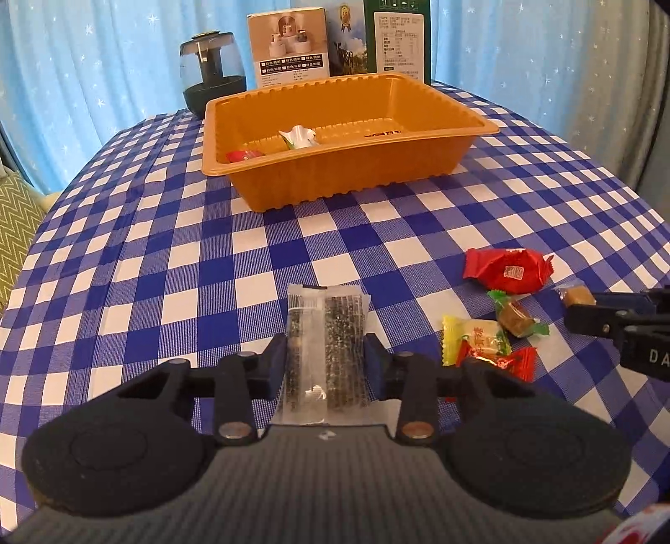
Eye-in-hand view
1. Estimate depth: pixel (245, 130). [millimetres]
About 367 mm.
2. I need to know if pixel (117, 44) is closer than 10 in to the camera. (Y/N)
N
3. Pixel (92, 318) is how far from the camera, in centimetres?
About 19.3 cm from the camera.
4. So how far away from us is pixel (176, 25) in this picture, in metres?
It's 0.584 m away.
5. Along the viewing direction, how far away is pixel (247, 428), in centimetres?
Its depth is about 6.1 cm.
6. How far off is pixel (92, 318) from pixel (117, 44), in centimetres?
My estimate is 91.0 cm.
